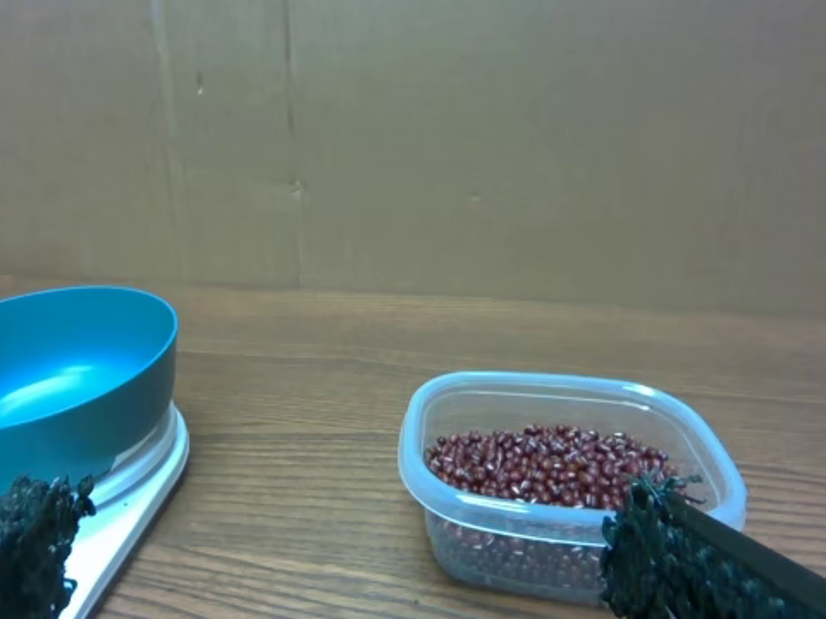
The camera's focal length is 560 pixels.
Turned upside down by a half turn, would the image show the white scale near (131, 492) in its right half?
yes
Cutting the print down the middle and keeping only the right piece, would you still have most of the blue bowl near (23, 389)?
no
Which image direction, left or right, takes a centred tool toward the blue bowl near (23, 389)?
left
